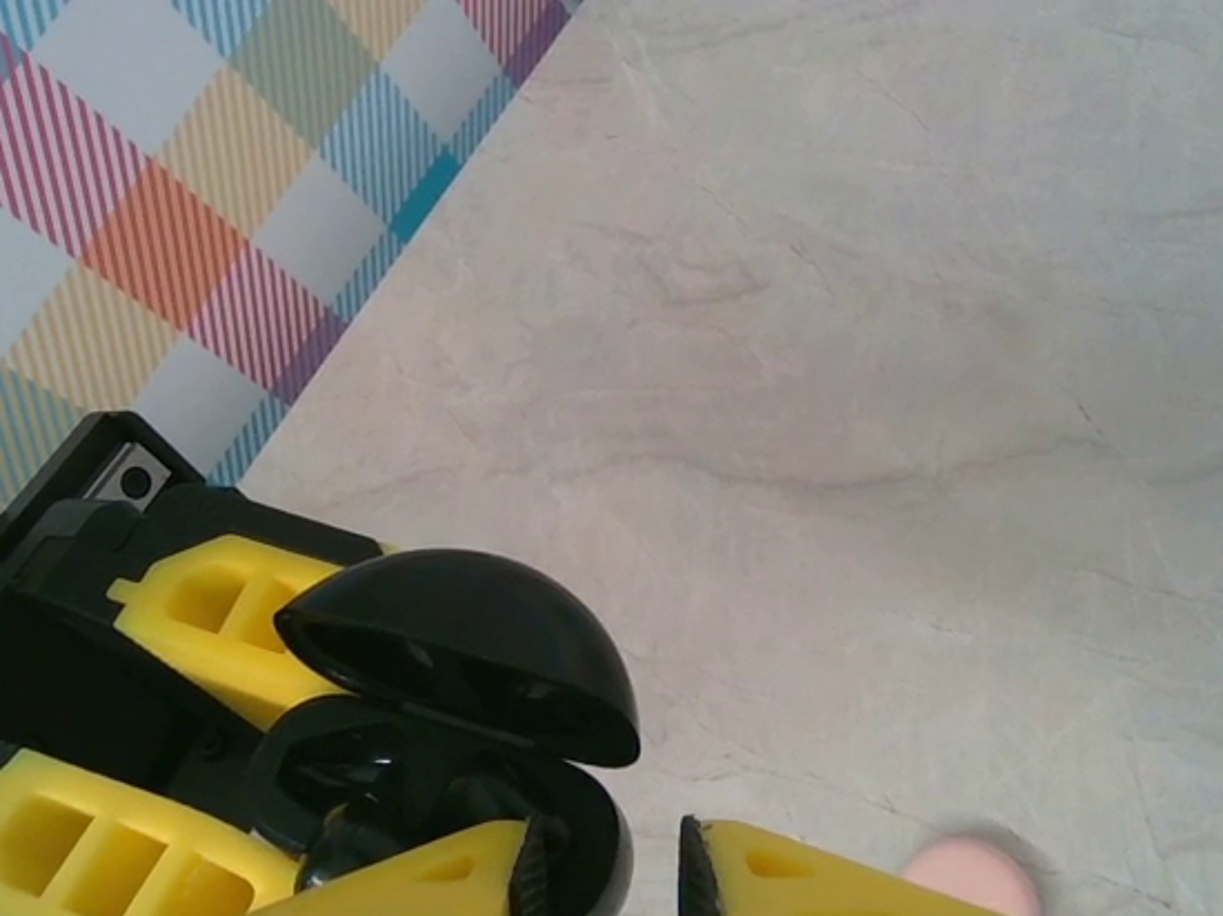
Longest visible extent of the lid? [cm]
Around 4.1 centimeters
Report the depth value at the lid. [cm]
Around 9.7 centimeters
